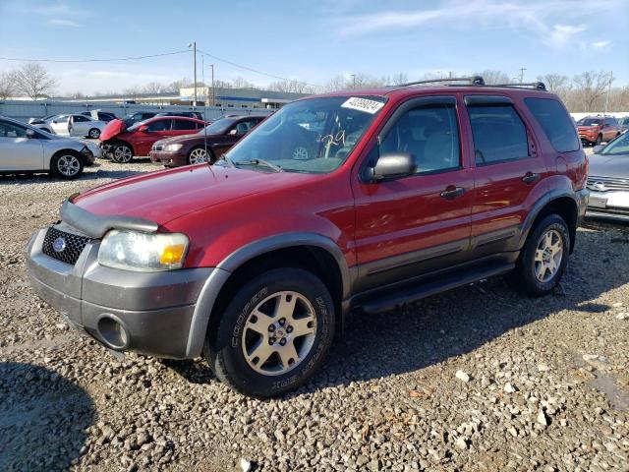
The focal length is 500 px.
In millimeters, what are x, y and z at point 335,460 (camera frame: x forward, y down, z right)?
(2590, 1158, 109)

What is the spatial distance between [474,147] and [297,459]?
8.94ft

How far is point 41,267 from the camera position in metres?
3.06

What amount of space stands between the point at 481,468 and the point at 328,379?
44.3 inches

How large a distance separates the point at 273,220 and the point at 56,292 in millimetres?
1338

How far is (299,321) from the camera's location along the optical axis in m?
3.11

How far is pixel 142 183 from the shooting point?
3.48m

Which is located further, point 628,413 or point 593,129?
point 593,129

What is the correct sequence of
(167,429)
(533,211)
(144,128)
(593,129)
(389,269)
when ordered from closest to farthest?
1. (167,429)
2. (389,269)
3. (533,211)
4. (144,128)
5. (593,129)

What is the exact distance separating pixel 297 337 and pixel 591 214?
21.0 ft

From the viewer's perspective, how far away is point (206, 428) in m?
2.82

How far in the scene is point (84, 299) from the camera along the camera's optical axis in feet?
9.02

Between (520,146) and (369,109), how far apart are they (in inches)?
65.0

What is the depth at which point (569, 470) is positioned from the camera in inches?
100

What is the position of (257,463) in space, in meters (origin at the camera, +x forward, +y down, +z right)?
(2.56, 1.16, -0.29)

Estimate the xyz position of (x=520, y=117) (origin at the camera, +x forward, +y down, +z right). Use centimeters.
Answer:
(454, -107, 186)

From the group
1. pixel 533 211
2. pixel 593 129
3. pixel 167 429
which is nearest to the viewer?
pixel 167 429

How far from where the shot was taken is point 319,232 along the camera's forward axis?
3.06m

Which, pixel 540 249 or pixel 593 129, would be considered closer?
pixel 540 249

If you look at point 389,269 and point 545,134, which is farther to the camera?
point 545,134

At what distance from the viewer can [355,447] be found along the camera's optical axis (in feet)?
8.80

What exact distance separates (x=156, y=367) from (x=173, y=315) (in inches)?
38.0

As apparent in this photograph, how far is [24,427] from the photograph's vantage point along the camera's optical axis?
109 inches
